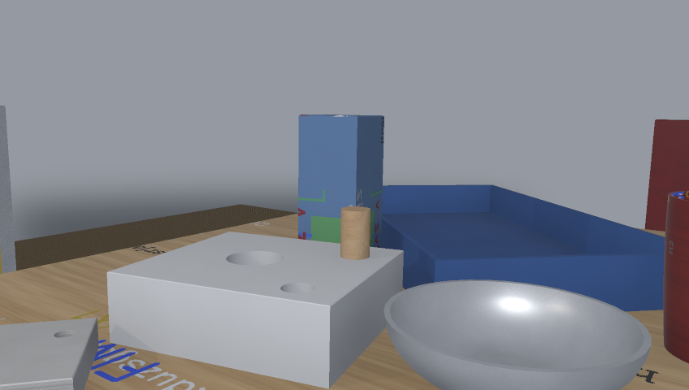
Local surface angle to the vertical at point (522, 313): 38 deg
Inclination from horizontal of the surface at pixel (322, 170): 90 deg
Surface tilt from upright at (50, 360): 90 deg
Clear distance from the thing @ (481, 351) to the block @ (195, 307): 1.6 cm
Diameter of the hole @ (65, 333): 1.0 cm
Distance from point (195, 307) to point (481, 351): 15.5 cm
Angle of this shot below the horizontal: 8 deg
